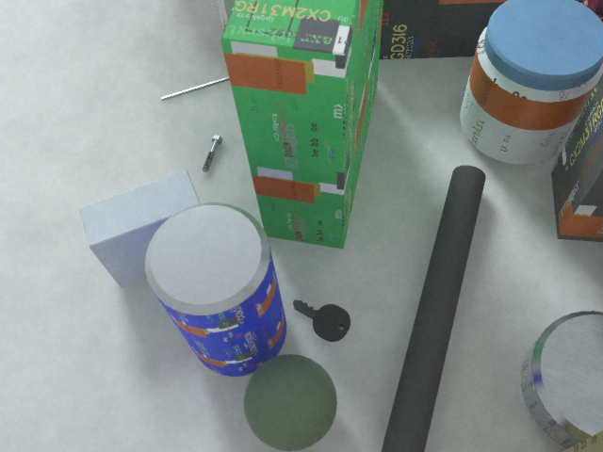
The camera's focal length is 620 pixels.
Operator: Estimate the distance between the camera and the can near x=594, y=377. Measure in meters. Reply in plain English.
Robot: The can near x=594, y=377 sits about 0.365 m away.
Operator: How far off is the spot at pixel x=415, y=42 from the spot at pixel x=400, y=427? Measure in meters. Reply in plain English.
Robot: Roughly 0.322 m.
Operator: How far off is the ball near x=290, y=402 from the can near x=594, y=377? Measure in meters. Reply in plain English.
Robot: Close to 0.183 m.
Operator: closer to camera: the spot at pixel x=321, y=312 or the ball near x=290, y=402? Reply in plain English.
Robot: The ball near x=290, y=402, it seems.
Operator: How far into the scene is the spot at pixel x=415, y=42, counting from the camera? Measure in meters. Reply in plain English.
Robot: Looks like 0.526 m.
